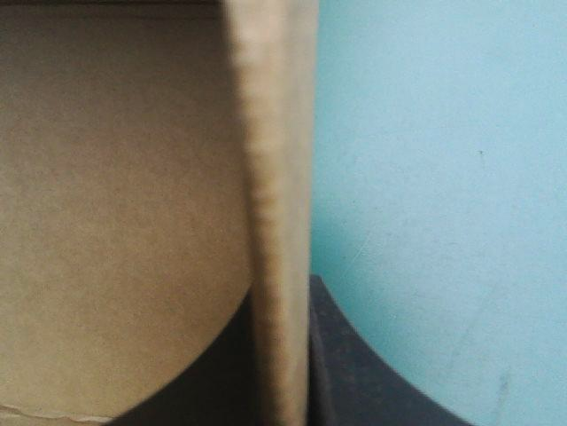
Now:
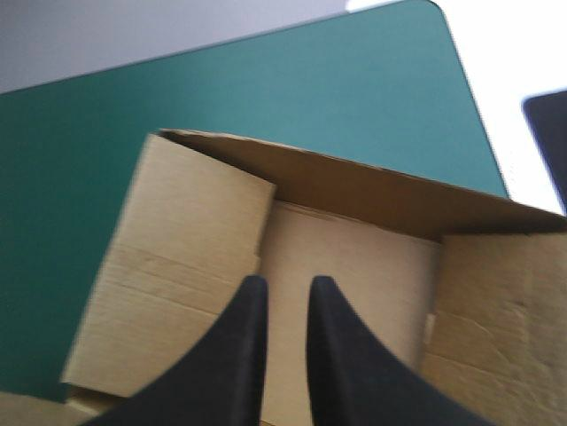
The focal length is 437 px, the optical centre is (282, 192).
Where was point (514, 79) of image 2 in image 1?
out of view
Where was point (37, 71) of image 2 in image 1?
out of view
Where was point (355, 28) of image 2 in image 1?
out of view
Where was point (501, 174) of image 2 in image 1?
out of view
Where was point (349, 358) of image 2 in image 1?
on the gripper
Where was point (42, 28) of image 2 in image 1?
out of view
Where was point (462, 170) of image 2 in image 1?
out of view
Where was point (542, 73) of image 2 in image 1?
out of view
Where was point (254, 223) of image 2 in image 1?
out of view
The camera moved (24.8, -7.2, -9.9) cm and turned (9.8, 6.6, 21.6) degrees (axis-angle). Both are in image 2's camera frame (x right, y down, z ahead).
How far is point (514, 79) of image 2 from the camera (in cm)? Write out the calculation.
Same point in image 1: out of view, so can't triangulate
Depth by eye ≈ 40.8 cm
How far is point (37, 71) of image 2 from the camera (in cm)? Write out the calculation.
Same point in image 1: out of view, so can't triangulate
Depth by eye ≈ 50.0 cm
